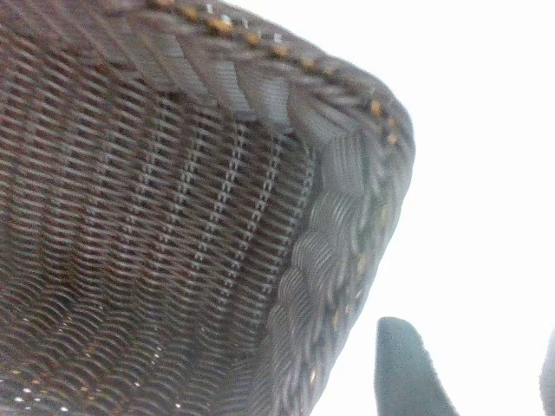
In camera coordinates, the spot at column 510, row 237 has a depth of 33 cm.
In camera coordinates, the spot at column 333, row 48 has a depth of 34 cm.
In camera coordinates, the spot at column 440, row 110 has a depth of 34 cm.
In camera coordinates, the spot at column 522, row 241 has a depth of 33 cm.
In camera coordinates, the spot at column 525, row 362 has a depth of 34 cm.
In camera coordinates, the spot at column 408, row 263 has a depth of 35 cm.
